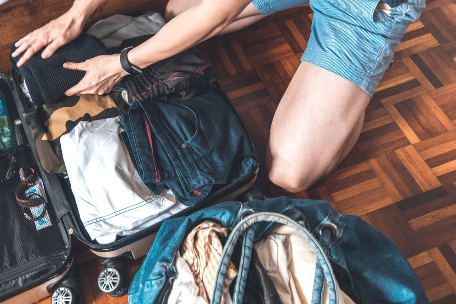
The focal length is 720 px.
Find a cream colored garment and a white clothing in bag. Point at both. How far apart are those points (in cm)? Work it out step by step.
Cream colored garment: at (208, 260), depth ≈ 153.4 cm
White clothing in bag: at (110, 183), depth ≈ 166.3 cm
Difference in the image plane ≈ 26.3 cm
Depth difference = 166.3 − 153.4 = 12.9 cm
Total distance = √(difference in the image plane² + depth difference²) = √(26.3² + 12.9²) = 29.3 cm
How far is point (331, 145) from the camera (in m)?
1.776
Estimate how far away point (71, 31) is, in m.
1.864
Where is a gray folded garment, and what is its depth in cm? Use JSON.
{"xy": [125, 27], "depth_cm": 195.2}
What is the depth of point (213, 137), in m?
1.703
